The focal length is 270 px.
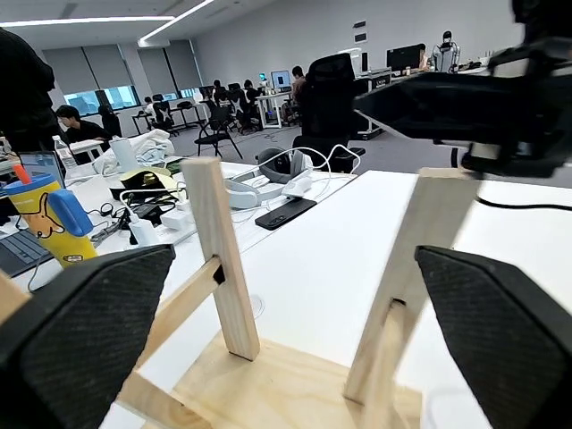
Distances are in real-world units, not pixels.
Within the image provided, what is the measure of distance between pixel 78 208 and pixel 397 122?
24.22 inches

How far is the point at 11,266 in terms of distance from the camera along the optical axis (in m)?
0.655

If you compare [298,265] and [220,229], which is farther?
[298,265]

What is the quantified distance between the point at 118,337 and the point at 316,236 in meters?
0.509

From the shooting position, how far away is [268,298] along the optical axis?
0.428 metres

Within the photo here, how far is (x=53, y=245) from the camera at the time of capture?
55.2cm

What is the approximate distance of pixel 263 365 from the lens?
312 millimetres

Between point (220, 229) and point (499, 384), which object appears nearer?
point (499, 384)

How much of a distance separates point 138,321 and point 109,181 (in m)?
1.338

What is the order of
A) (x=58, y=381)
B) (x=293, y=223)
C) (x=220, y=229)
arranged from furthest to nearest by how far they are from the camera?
(x=293, y=223)
(x=220, y=229)
(x=58, y=381)

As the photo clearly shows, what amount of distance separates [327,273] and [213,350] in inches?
8.42

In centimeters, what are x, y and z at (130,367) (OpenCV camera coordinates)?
(-4.3, 3.5, 7.2)

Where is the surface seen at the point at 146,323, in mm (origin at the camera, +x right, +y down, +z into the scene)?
(-43, 26, 80)

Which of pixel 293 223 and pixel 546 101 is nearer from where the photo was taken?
pixel 546 101

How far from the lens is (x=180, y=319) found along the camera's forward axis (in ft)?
0.596

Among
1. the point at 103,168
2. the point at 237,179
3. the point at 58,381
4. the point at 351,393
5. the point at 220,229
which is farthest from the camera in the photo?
the point at 103,168

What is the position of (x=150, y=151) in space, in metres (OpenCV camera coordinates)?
(-0.764, -0.450, 1.467)

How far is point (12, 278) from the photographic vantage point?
0.613m

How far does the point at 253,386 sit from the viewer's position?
0.291 meters

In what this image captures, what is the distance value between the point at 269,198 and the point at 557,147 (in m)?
0.671

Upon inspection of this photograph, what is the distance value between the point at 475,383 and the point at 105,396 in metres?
0.087

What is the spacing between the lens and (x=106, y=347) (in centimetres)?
6.3

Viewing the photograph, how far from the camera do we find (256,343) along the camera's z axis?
1.045ft
